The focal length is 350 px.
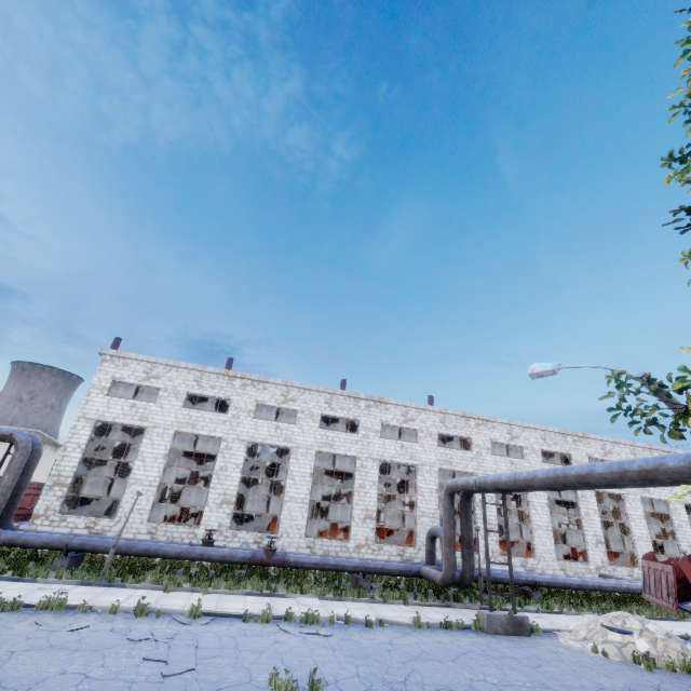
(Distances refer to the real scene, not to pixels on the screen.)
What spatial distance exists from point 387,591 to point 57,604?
42.7 ft

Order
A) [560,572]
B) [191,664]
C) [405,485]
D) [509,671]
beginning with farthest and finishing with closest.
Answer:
1. [405,485]
2. [560,572]
3. [509,671]
4. [191,664]

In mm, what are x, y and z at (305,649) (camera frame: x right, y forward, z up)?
(-1084, 9250, -8137)

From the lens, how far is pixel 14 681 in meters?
6.37

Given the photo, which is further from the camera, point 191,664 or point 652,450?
point 652,450

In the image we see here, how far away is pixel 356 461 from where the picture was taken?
77.6 ft

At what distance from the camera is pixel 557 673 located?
951cm

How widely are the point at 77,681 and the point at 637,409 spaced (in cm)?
1051

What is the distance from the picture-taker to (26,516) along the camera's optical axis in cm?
2917

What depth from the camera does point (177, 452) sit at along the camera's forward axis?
120 feet

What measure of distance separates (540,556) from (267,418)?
25256mm

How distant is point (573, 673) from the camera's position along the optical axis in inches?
379

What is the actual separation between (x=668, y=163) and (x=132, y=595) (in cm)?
1823

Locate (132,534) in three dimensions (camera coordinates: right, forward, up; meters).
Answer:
(-11.74, 19.02, -10.43)

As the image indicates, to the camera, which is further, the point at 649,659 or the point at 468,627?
the point at 468,627

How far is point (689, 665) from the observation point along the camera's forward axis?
34.0ft

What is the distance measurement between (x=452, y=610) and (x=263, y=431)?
14.1 metres

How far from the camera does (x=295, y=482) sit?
22172 mm

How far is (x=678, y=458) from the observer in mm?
7879

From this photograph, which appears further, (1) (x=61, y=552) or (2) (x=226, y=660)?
(1) (x=61, y=552)

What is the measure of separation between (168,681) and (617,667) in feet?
41.3

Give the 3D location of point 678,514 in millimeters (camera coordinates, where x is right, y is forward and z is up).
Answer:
(27416, 28438, -13908)

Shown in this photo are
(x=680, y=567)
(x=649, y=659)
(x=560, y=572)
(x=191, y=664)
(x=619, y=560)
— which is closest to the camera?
(x=191, y=664)
